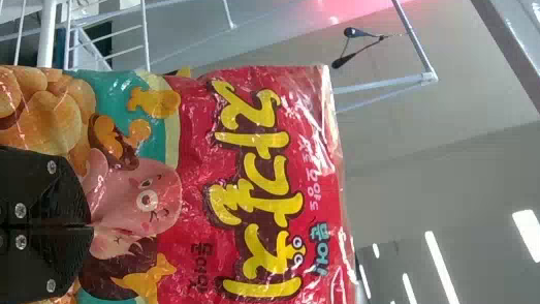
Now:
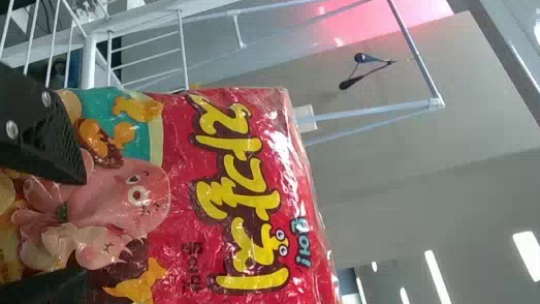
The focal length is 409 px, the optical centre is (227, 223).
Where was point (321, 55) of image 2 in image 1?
[313, 34]
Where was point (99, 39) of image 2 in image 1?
[60, 1]
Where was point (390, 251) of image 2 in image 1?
[391, 233]
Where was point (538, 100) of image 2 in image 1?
[509, 32]
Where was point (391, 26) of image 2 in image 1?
[386, 2]
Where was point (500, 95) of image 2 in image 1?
[496, 69]
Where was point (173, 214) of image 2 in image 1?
moved
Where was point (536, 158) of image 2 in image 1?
[533, 132]
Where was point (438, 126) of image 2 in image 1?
[432, 102]
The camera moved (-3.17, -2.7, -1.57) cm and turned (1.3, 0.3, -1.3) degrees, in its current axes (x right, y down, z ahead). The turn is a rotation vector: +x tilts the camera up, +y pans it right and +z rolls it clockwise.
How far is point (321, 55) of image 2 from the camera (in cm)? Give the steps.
In image 1: (313, 34)
Lens distortion: small
Corrected for the turn = (313, 34) rotated by (-1.3, -0.3, 1.3) degrees = (314, 47)
Parallax in y = 47 - 55 = -8 px, too small to triangulate
Depth ~ 164.2 cm
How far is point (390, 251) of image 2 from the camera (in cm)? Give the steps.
In image 1: (391, 233)
Lens distortion: small
Corrected for the turn = (391, 233) rotated by (-1.3, -0.3, 1.3) degrees = (388, 246)
Parallax in y = 246 - 251 = -5 px, too small to triangulate
Depth ~ 189.2 cm
